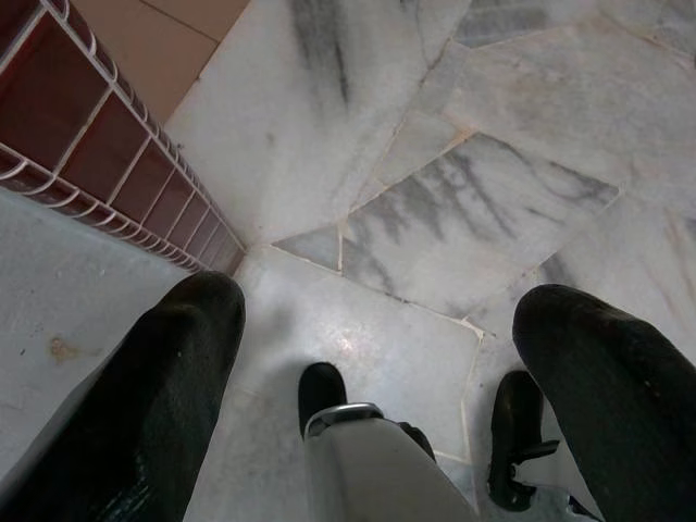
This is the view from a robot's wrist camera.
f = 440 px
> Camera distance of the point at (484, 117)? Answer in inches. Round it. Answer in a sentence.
The distance from the camera to the point at (484, 117) is 29 inches.
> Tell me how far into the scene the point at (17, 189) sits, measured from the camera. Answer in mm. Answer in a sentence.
The estimated depth of the point at (17, 189) from the camera is 186 millimeters.
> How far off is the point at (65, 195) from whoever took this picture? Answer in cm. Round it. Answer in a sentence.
The distance from the camera to the point at (65, 195) is 21 centimeters.
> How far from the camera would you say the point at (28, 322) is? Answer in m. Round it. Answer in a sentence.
The point at (28, 322) lies at roughly 0.28 meters from the camera.
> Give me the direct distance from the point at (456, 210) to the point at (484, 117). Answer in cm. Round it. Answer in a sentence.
The point at (456, 210) and the point at (484, 117) sit about 17 centimeters from each other.
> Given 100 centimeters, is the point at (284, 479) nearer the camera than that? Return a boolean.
True
